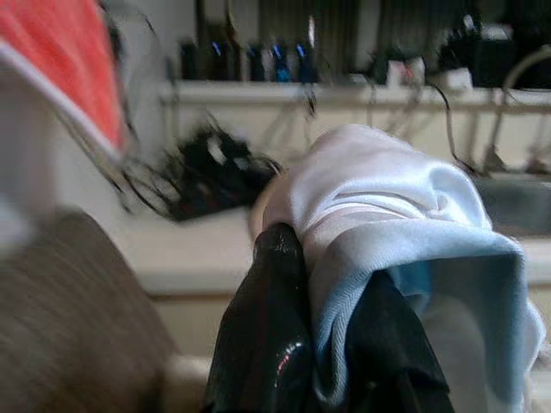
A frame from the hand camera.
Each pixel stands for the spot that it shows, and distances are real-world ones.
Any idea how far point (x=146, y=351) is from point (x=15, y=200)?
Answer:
about 210mm
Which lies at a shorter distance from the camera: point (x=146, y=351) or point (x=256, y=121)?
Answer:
point (x=146, y=351)
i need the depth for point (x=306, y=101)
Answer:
about 849mm
